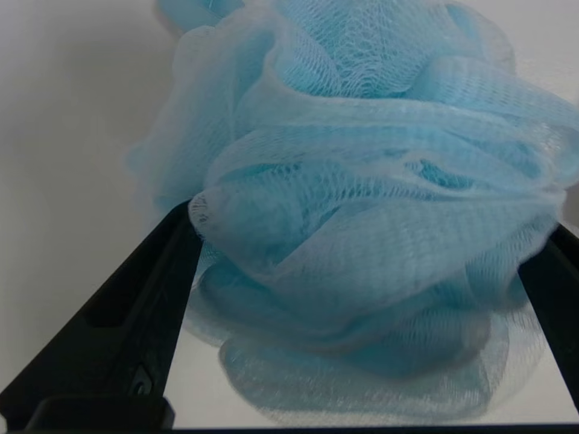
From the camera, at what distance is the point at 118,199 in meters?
0.206

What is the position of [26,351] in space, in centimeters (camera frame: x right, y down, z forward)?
(-15.9, 8.2, 24.6)

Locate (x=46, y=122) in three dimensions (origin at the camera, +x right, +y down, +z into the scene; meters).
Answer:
(-0.122, -0.048, 0.203)

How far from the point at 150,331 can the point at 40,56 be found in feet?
0.587

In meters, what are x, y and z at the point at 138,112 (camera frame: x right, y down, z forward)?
(-0.072, -0.050, 0.192)

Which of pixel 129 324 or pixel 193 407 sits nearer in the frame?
pixel 129 324

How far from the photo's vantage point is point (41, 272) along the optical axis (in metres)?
0.227

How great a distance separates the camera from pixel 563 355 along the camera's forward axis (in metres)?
0.084

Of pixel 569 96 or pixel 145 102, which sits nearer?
pixel 569 96

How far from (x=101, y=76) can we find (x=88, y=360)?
0.534ft

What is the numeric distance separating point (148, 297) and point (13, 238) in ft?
0.618

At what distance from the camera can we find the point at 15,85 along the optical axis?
0.202m

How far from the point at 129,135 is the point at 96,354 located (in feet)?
0.486

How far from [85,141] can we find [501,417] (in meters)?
0.255

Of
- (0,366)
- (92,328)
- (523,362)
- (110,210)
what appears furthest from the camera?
(0,366)

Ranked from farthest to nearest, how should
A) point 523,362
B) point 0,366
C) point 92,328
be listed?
1. point 0,366
2. point 523,362
3. point 92,328

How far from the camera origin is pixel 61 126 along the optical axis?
202mm

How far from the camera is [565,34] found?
146 mm

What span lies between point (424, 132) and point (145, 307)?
6.9cm

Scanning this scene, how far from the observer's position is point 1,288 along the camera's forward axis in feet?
0.775

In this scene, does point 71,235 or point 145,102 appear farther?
point 71,235

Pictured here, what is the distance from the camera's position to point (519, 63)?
0.154m

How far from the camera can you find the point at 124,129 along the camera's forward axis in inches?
7.70
